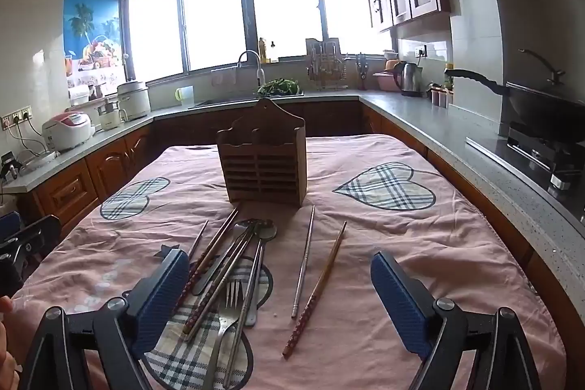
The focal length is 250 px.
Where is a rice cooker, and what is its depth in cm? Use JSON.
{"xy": [66, 130], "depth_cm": 99.5}
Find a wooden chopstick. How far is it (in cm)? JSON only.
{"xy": [303, 319], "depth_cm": 22.8}
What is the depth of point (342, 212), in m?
0.406
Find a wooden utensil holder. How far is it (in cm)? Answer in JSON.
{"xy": [263, 152], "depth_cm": 41.7}
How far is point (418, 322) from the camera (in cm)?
6.3
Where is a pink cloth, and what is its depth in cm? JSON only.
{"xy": [348, 373], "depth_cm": 16.8}
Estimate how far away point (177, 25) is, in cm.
196.9
